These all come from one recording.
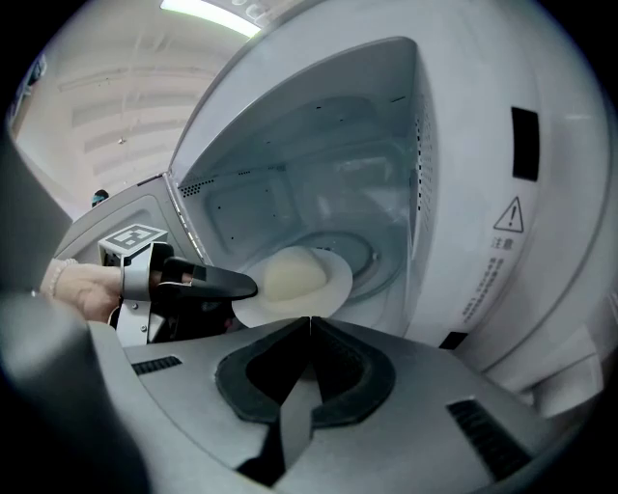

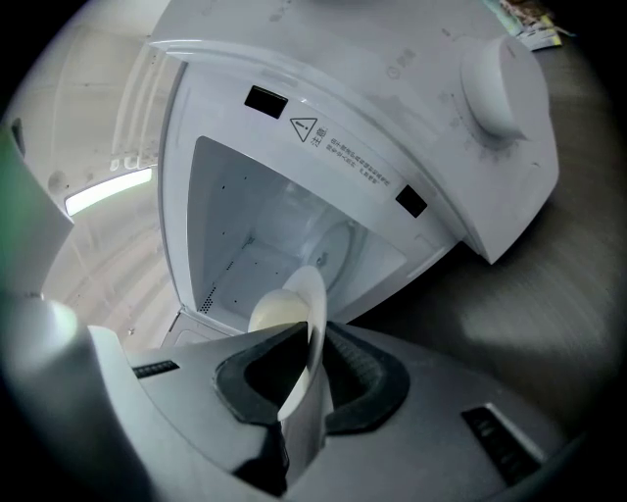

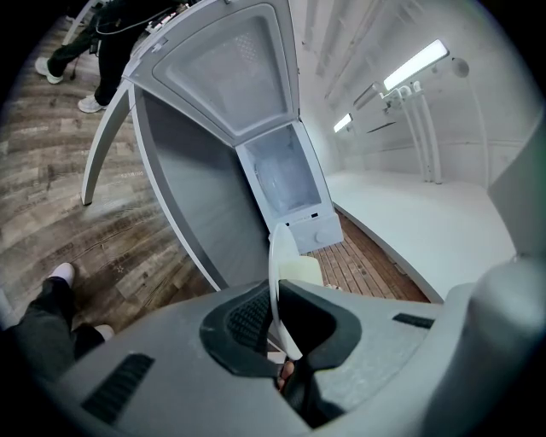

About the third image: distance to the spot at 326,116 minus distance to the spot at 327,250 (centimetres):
258.8
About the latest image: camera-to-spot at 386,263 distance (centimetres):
73.7
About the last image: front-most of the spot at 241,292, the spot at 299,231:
spot at 241,292
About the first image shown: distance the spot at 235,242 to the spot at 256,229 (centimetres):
5.9
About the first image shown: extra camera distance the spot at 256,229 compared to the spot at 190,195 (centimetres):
12.2
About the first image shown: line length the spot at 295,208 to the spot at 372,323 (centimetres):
34.2
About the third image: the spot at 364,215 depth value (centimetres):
120.5
